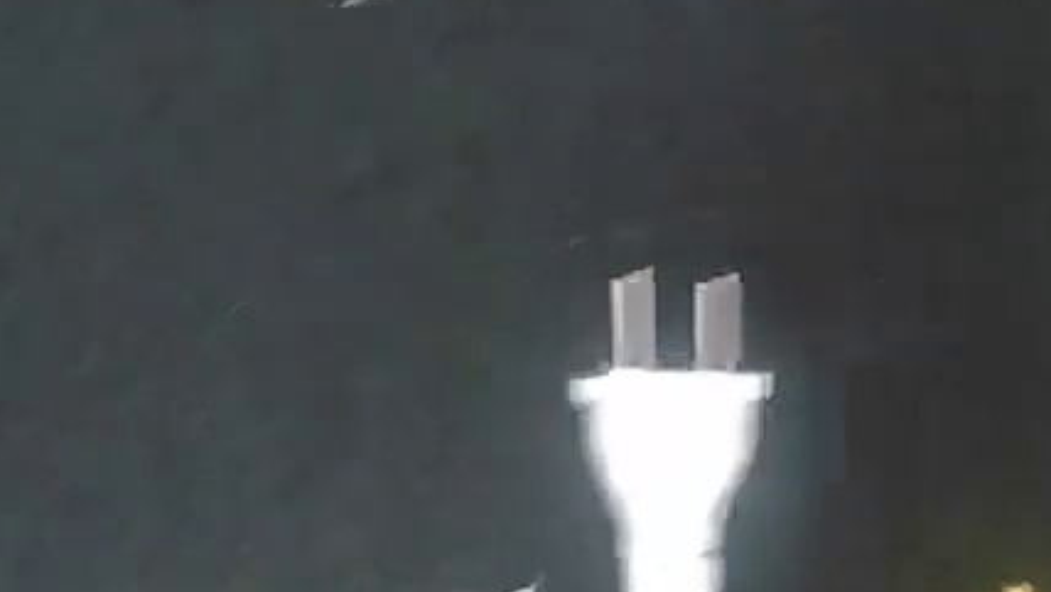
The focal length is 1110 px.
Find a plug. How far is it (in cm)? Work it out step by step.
Pixel: (669, 431)
Edge pixels: (594, 468), (758, 427)
Apparent size = sqrt((758 - 594)^2 + (468 - 427)^2) = 169 px
True size: about 2.8 cm
Distance = focal length * true size / apparent size = 1110 * 2.8 / 169 = 18.4 cm
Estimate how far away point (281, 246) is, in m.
0.17
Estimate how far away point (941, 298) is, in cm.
18.9
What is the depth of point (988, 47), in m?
0.19
